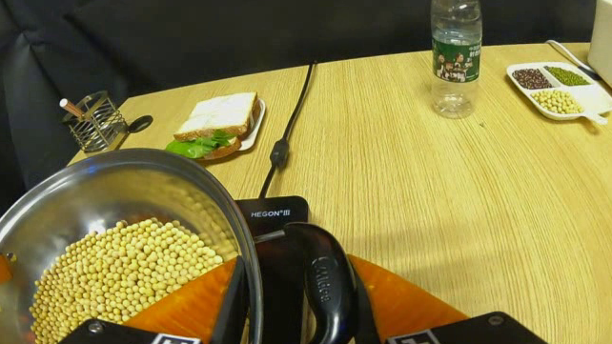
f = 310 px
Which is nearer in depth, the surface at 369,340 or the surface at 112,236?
the surface at 369,340
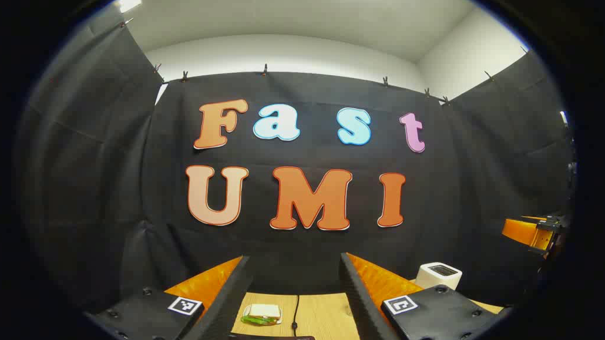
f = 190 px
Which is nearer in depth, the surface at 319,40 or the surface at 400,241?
the surface at 400,241
